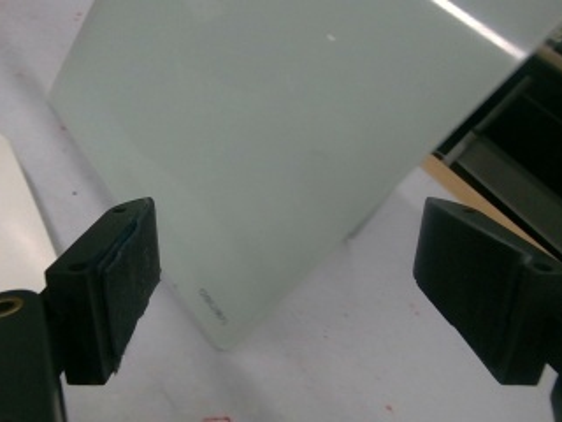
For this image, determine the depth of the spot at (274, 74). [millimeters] It's roughly 177mm from the lens.
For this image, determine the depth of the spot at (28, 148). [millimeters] It's roughly 227mm from the lens.
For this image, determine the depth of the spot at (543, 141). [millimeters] It's roughly 1353mm from the lens.
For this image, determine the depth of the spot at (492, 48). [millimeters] It's roughly 141mm from the lens.
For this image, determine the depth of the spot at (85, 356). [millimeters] It's roughly 67mm from the lens.
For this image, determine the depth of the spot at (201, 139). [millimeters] It's roughly 197mm from the lens.
